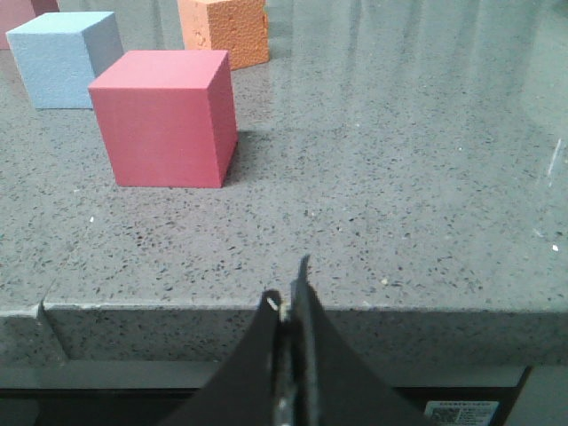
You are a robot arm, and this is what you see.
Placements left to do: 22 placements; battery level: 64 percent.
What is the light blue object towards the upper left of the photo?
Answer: It is a cube-shaped block.
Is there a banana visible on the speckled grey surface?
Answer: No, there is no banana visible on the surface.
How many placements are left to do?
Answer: There are 22 placements left to do.
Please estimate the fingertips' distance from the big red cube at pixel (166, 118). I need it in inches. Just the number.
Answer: 5.9
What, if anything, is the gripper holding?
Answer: The gripper is not holding anything.
